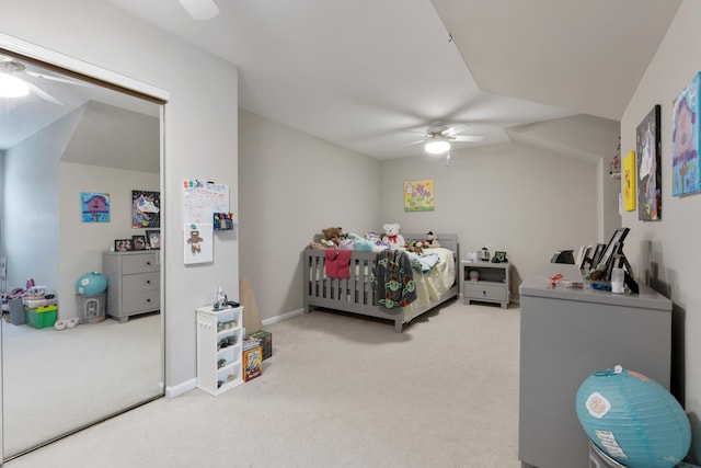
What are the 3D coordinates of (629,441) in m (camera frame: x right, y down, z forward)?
(0.86, 0.64, 0.98)

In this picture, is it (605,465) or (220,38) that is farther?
(220,38)

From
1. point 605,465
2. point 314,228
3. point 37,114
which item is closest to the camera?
point 605,465

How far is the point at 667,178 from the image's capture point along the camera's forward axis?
1398 mm

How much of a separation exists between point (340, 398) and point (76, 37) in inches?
104

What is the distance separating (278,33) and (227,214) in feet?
4.40

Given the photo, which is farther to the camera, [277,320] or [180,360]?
[277,320]

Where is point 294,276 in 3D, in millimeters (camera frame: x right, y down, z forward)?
(-753, 571, 4266)

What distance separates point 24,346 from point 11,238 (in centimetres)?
60

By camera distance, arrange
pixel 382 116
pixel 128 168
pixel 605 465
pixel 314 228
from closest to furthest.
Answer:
1. pixel 605 465
2. pixel 128 168
3. pixel 382 116
4. pixel 314 228

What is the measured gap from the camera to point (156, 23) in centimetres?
206

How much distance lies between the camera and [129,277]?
2193 millimetres

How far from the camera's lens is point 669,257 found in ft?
4.51

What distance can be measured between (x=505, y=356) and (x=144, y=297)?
297 cm

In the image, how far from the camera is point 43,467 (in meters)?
1.53

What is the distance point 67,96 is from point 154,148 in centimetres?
50

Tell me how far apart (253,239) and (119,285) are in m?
1.61

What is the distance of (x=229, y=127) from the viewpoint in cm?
254

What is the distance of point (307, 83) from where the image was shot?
115 inches

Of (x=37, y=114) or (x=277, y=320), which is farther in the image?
(x=277, y=320)

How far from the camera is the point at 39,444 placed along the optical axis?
5.46ft

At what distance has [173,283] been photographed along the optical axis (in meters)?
2.18

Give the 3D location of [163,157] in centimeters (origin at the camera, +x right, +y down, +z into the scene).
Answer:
(-127, -52, 217)
